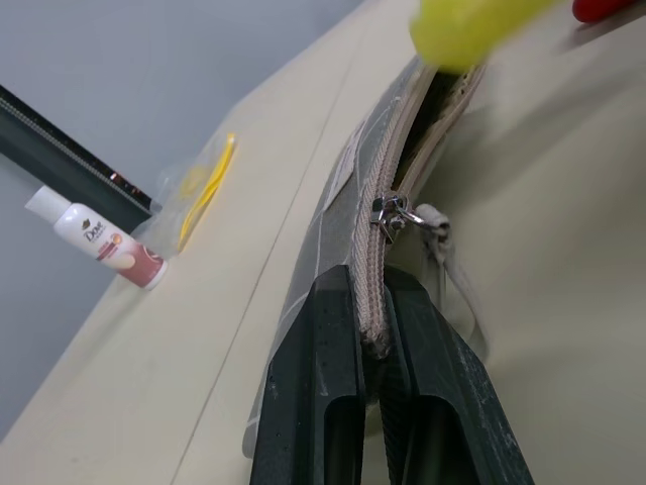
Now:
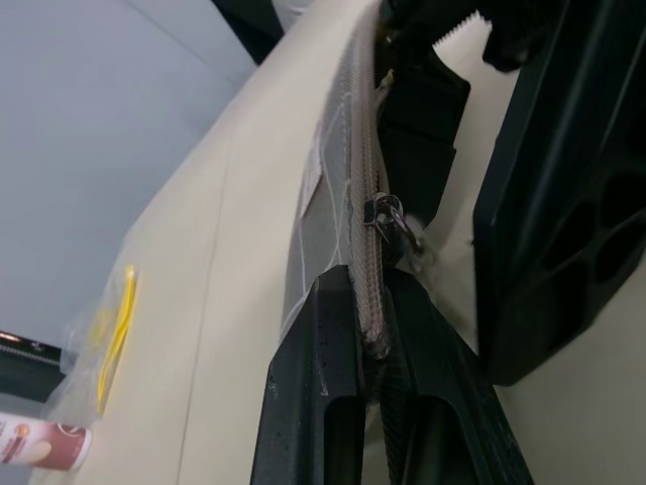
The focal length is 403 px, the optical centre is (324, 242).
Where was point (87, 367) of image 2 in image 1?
[173, 211]
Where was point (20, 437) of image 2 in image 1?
[114, 243]
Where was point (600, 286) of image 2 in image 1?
out of view
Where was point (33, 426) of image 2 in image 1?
[125, 239]
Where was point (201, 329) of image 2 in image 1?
[294, 197]
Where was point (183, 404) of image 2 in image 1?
[261, 256]
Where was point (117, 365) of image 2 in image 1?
[202, 215]
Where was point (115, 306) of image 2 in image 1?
[210, 166]
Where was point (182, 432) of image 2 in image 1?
[255, 278]
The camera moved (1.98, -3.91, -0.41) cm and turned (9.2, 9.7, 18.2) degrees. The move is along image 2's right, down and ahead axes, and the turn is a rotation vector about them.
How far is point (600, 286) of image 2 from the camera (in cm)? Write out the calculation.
Match in image 1: out of view, so can't triangulate
Depth ≈ 7.4 cm
